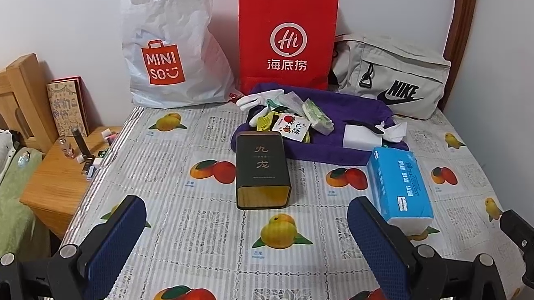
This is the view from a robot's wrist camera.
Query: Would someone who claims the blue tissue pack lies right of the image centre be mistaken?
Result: no
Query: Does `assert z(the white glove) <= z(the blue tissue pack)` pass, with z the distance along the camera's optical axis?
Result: no
